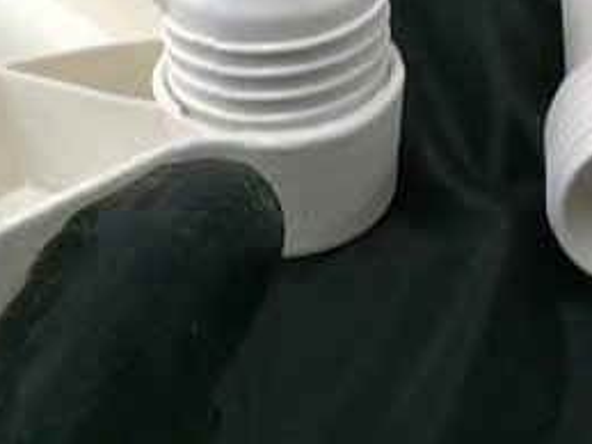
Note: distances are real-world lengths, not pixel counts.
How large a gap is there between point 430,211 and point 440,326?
3.7cm

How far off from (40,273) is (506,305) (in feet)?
0.41

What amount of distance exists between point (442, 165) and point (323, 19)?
0.06 meters

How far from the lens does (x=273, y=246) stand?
9.7 cm

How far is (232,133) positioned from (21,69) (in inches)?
2.22

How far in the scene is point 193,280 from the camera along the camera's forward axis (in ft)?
0.26

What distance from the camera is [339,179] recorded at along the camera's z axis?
7.71 inches

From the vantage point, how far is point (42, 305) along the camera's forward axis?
0.237 feet

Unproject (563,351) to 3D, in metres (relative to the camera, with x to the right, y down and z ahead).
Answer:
(0.051, 0.025, 0.177)

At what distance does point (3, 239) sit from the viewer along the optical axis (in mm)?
171

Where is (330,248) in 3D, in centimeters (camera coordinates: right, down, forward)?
(0.8, 0.5, 20.7)

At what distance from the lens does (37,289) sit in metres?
0.07

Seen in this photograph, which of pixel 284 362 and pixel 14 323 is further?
pixel 284 362

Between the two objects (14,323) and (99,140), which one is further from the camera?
(99,140)

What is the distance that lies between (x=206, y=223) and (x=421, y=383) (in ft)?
0.32

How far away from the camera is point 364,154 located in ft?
0.64

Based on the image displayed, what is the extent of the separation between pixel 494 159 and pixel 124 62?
9.1cm

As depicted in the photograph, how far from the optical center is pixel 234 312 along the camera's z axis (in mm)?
86

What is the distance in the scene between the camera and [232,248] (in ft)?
0.28

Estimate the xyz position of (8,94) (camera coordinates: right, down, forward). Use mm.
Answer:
(-62, -29, 215)
